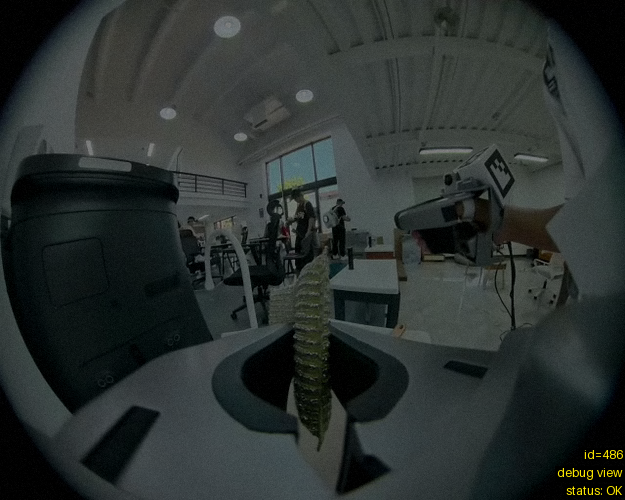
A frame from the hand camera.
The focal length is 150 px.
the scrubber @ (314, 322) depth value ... 0.1 m
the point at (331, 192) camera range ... 4.9 m
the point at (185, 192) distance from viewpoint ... 4.1 m
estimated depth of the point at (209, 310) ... 1.6 m
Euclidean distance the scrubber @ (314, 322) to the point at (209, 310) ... 2.0 m
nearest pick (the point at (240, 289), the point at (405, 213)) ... the point at (405, 213)
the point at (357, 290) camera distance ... 0.8 m
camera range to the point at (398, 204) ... 3.9 m
